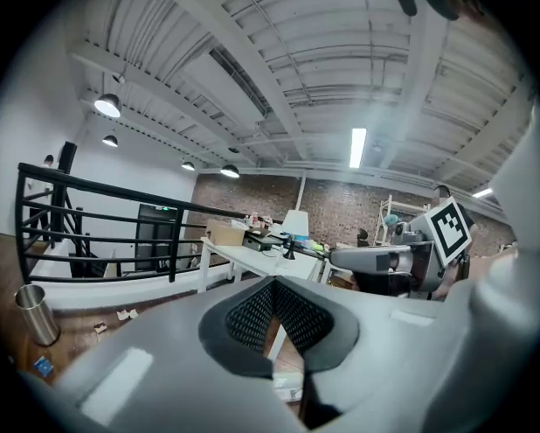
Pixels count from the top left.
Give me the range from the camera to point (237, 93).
About 1.45 m

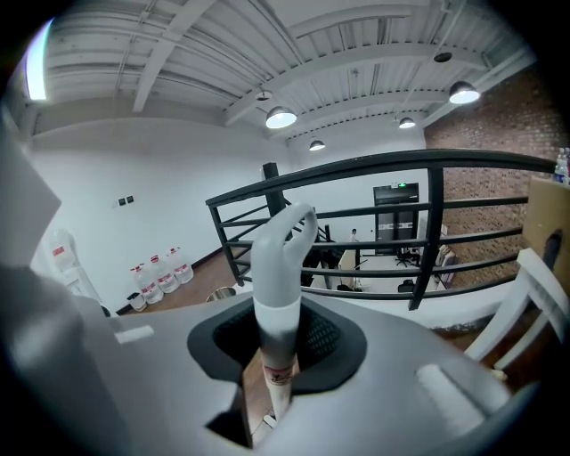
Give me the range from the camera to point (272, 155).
About 4.35 m

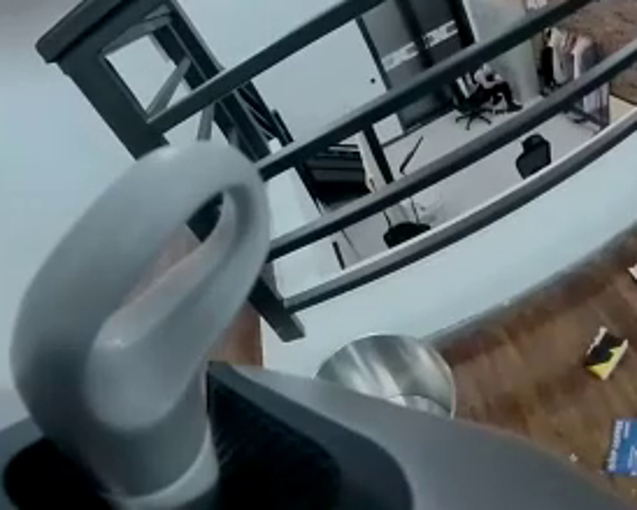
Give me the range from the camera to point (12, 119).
About 1.57 m

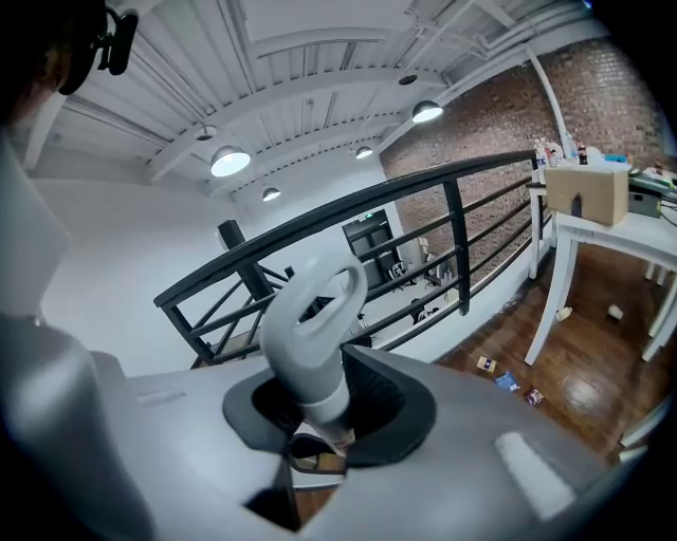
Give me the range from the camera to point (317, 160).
About 5.01 m

